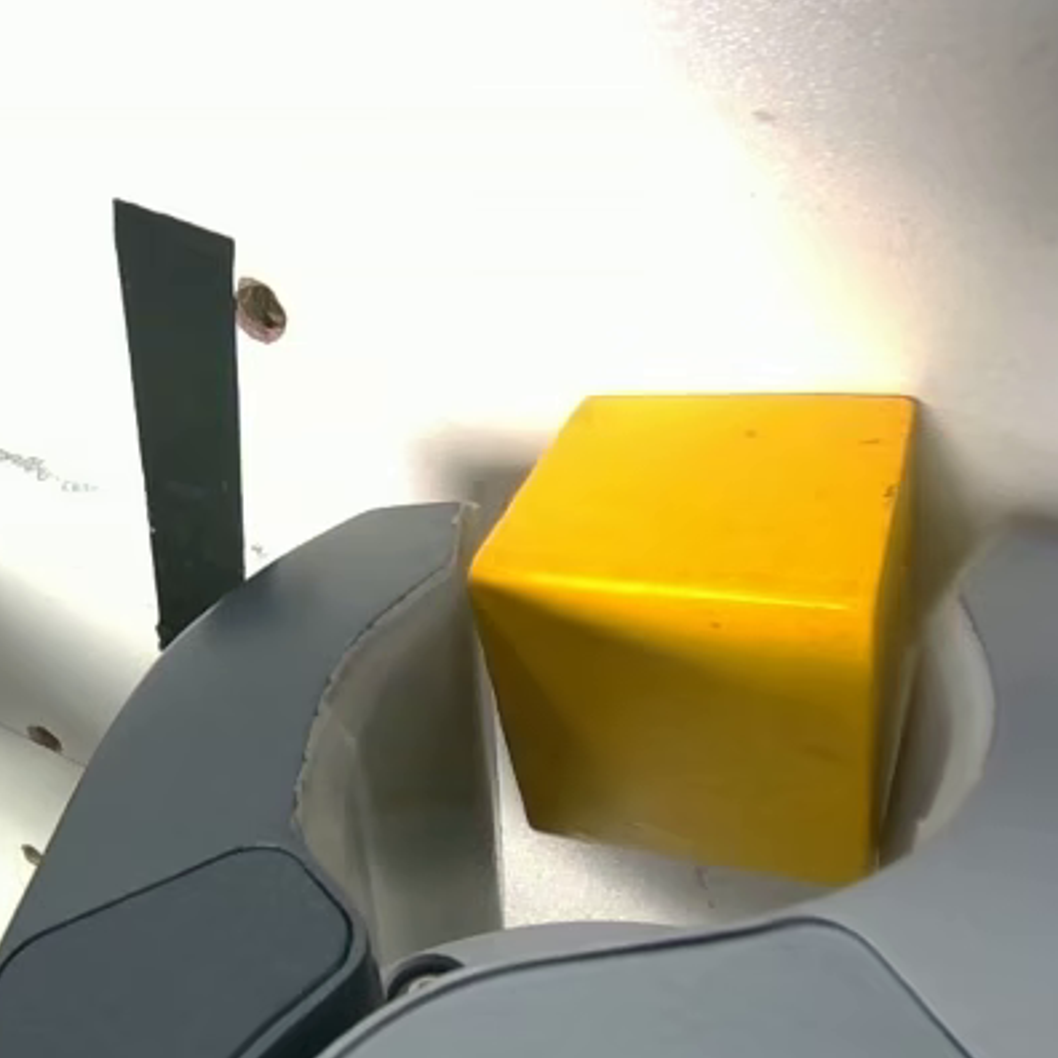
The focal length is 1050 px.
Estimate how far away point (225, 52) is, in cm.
12.6
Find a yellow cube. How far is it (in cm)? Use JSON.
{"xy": [690, 581], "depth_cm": 10.0}
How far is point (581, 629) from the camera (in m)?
0.11
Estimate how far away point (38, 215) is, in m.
0.15
